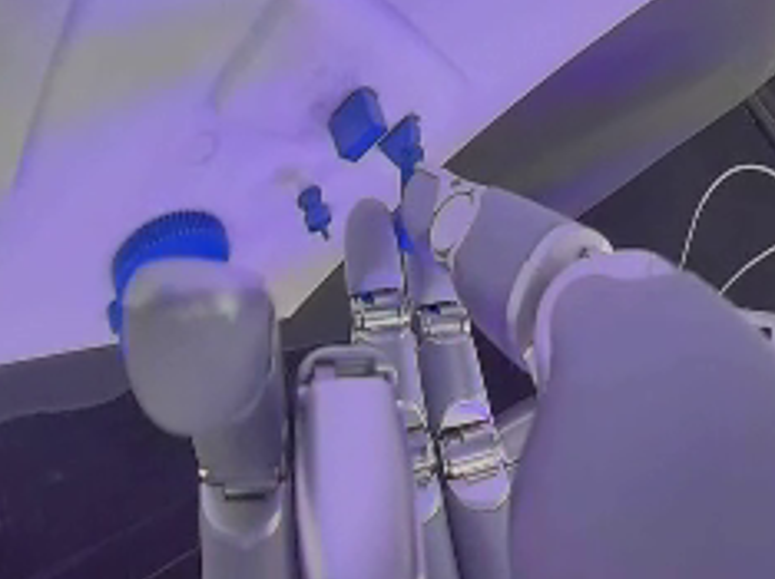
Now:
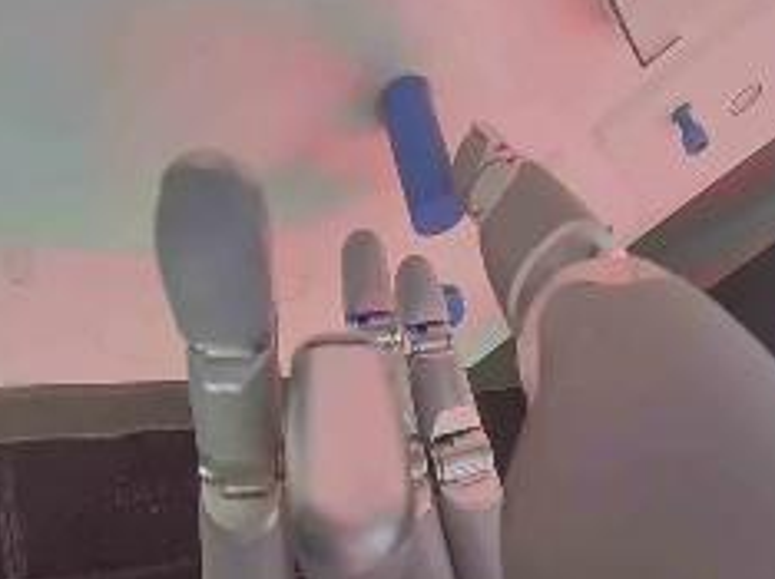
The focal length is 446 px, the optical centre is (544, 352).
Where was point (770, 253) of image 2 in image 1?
[654, 171]
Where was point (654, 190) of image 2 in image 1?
[479, 69]
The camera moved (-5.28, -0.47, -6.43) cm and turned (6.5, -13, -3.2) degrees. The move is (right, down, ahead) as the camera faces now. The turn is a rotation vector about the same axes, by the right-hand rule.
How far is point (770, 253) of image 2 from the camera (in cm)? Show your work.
In image 1: (654, 171)
Lens distortion: too large to triangulate
Depth ≈ 70.5 cm
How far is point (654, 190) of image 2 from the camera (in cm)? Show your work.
In image 1: (479, 69)
Lens distortion: too large to triangulate
Depth ≈ 29.4 cm
